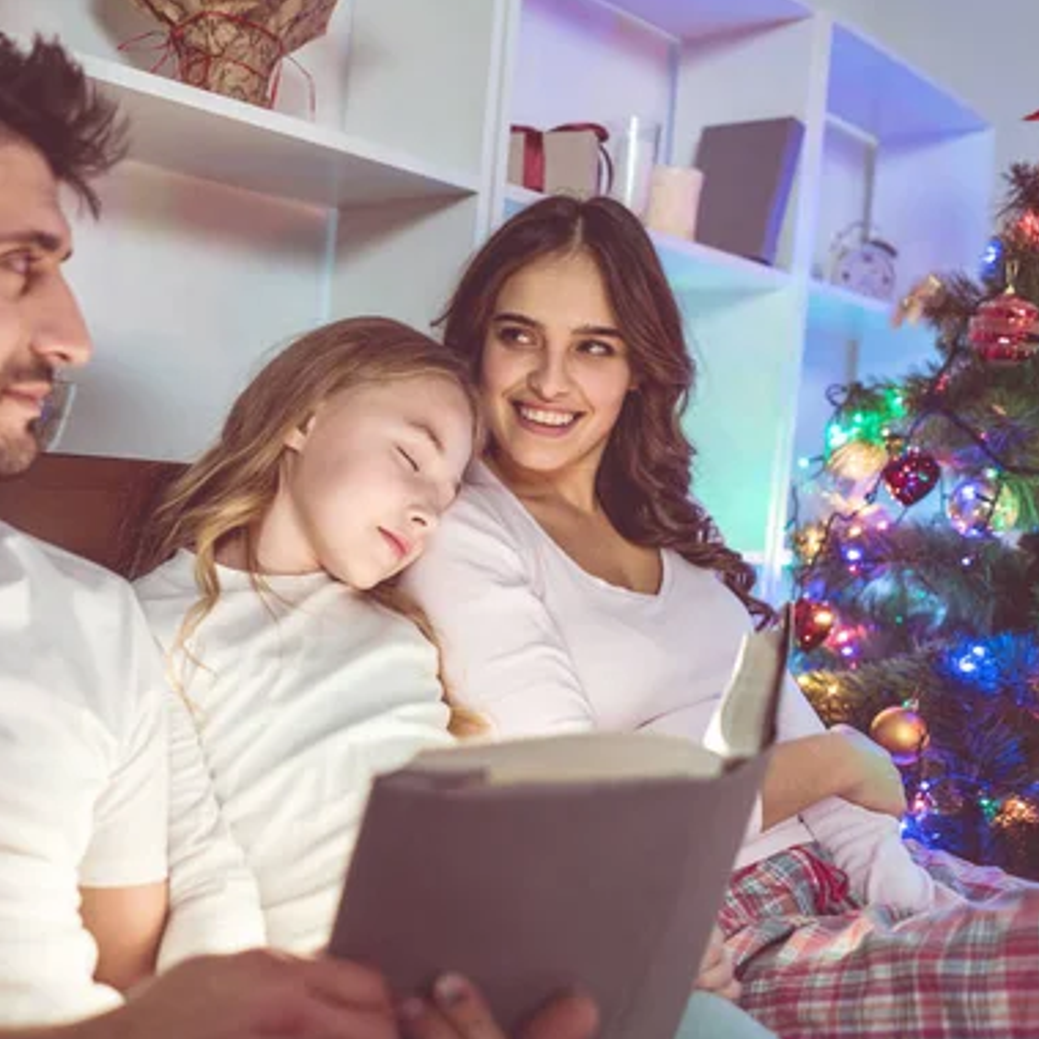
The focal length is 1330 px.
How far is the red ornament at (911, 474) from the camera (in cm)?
198.3
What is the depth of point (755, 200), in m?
2.18
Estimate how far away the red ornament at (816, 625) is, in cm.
207.4
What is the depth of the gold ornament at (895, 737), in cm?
192.4
